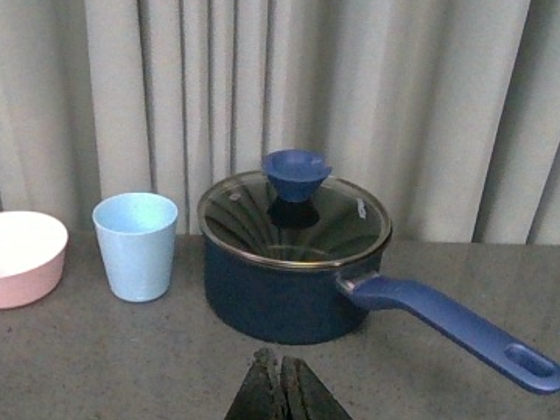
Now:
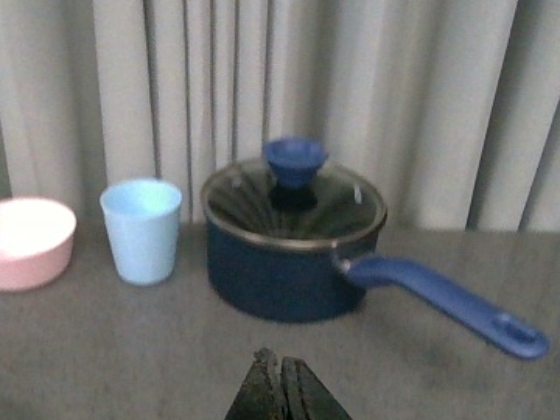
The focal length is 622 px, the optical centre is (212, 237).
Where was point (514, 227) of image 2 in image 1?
[522, 240]
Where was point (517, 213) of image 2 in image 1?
[525, 225]
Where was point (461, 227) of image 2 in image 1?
[467, 240]
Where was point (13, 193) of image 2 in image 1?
[3, 206]
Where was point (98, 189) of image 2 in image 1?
[91, 201]
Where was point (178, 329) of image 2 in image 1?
[173, 350]
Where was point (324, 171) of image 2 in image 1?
[326, 185]
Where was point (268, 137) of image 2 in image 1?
[268, 147]
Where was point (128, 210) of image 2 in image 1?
[121, 225]
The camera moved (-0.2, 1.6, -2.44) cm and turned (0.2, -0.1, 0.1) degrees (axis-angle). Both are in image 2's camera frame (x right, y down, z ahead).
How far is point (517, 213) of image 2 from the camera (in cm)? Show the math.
Same point in image 1: (525, 225)
Lens distortion: small
Without the rotation = (525, 225) rotated by (-0.2, 0.1, -0.1) degrees = (526, 227)
Shift in y = 227 - 213 = 14 px
Pixels from centre = 227 - 237 = -10 px
Depth = (focal length * move down - pixels from centre * move ahead) / shift = (622 * 1.6 - (-10) * (-2.44)) / 14 = (995.2 - 24.4) / 14 = 970.8 / 14 = 69.3 cm
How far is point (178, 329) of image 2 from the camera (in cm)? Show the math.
Same point in image 1: (173, 350)
Lens distortion: small
Without the rotation = (173, 350) rotated by (-0.2, 0.1, -0.1) degrees = (174, 352)
Shift in y = 352 - 329 = 23 px
Pixels from centre = 352 - 237 = 115 px
Depth = (focal length * move down - pixels from centre * move ahead) / shift = (622 * 1.6 - 115 * (-2.44)) / 23 = (995.2 - (-280.6)) / 23 = 1275.8 / 23 = 55.5 cm
